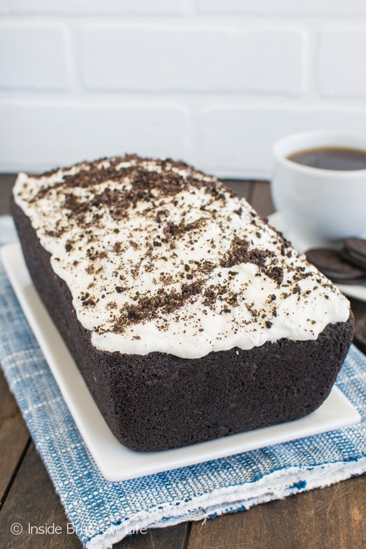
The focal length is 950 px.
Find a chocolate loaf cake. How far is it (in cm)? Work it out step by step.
Position in the image: (178, 301)
Edges: (17, 179), (317, 406)
Size in pixels = √((317 - 17)² + (406 - 179)²) = 376 px
Real size ≈ 17.5 cm
Distance from the camera = focal length × real size / size in pixels = 950 × 17.5 / 376 = 44.2 cm
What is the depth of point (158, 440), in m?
0.436
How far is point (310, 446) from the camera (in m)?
0.457
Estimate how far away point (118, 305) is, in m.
0.435
